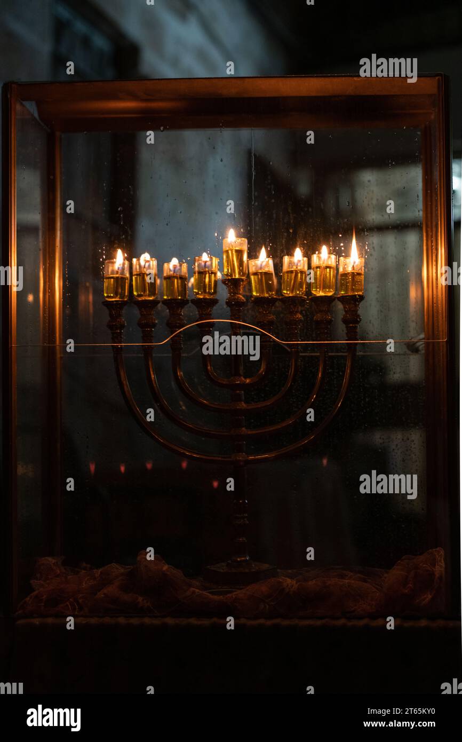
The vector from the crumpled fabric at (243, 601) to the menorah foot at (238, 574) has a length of 0.07 metres.
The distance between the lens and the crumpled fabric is 1.15 metres.
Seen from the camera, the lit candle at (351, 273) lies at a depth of 1.23 metres.
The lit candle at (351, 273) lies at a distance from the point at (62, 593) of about 0.45 metres.
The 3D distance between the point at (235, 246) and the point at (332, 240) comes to 0.12 metres.
